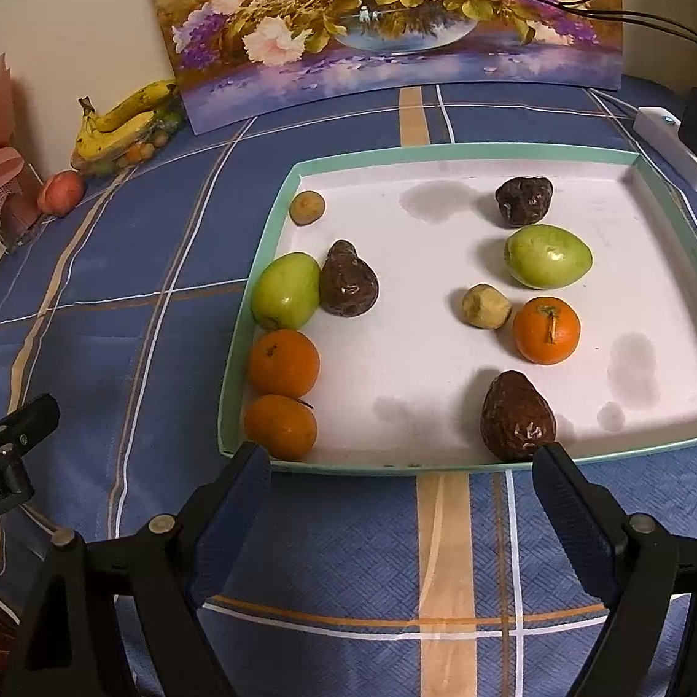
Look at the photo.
If the power strip @ (658, 126) were picked up and set down at the green fruit @ (545, 256), it would have traveled across the image to the left.
Which way the power strip @ (658, 126) moves to reach the small tan fruit @ (484, 304), left or right in the image: left.
Toward the power strip @ (658, 126), the small tan fruit @ (484, 304) must move in the image in this vertical direction: up.
the on-screen vertical direction for getting the green fruit @ (545, 256) to the power strip @ (658, 126) is up
